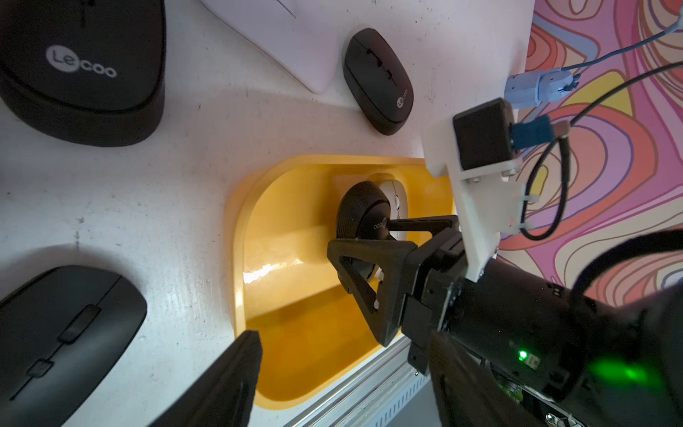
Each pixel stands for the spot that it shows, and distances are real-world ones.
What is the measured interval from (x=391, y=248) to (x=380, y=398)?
31.5cm

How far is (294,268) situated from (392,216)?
117 mm

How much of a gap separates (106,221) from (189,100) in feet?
0.272

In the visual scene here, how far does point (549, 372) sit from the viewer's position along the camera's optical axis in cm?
11.9

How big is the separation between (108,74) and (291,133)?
0.113 m

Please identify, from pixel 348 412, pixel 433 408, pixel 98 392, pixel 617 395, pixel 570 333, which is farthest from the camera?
pixel 433 408

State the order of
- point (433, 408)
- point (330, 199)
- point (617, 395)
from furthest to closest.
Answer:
point (433, 408) → point (330, 199) → point (617, 395)

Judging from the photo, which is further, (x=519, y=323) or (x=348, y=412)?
(x=348, y=412)

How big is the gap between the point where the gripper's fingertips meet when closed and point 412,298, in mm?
63

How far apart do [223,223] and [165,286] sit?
5.2cm

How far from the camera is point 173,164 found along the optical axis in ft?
0.502

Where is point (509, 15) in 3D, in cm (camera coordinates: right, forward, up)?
(30.9, 44.0, 33.7)

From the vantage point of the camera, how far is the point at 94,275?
12.8 centimetres

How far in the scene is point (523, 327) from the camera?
128 mm

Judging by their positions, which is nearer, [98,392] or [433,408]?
[98,392]

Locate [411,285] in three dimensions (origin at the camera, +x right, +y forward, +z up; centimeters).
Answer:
(4.2, 14.2, -4.2)

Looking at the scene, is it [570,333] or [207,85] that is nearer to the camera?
[570,333]

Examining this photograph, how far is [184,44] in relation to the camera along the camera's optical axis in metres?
0.146

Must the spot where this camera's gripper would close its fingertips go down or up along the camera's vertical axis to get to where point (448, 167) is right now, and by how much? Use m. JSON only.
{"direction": "up", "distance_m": 0.075}

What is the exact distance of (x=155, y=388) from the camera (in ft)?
0.548

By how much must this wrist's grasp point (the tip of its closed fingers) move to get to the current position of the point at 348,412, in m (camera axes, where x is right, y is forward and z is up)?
(0.009, 0.222, -0.203)

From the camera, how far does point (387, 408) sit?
0.375m

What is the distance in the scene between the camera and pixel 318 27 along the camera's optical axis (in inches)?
7.86

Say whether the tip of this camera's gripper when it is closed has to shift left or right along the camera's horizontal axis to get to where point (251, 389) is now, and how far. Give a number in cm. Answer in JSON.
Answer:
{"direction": "left", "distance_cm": 3.5}

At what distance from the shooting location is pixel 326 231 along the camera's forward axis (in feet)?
0.788

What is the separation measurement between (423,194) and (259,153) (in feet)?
0.668

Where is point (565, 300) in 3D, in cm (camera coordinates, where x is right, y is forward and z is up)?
(12.4, 13.2, -4.7)
